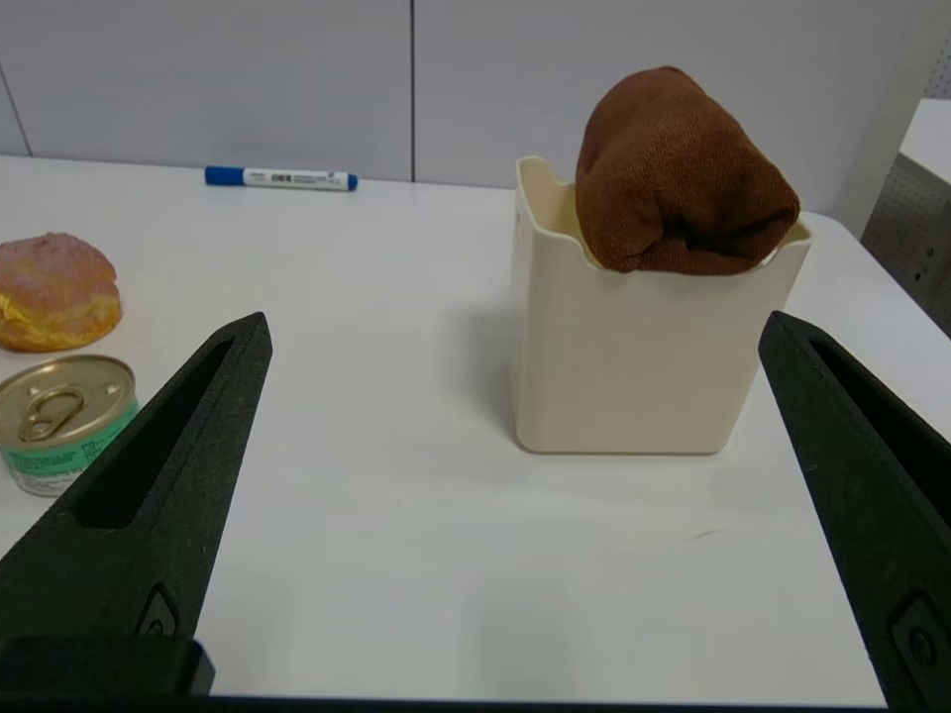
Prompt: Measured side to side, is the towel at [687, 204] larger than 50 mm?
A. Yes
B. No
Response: A

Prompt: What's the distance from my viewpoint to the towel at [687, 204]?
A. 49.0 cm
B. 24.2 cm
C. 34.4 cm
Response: B

